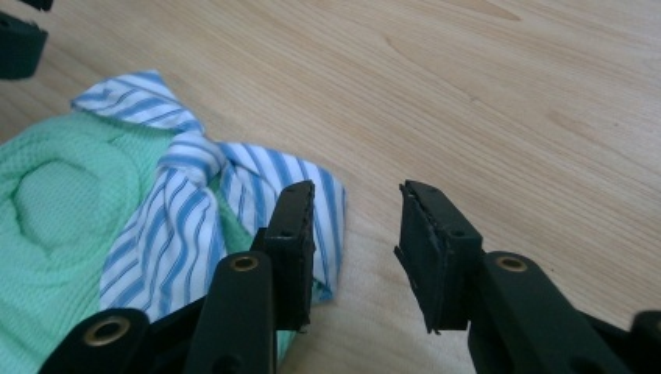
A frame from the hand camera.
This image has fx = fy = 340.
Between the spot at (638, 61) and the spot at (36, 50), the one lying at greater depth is the spot at (638, 61).
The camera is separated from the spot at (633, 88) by 16.4 cm.
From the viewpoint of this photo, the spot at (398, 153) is 15.5 cm away.
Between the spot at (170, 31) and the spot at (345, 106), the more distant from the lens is the spot at (170, 31).
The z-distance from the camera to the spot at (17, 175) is 14.8 cm.
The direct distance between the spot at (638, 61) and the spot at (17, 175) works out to 29.9 cm.
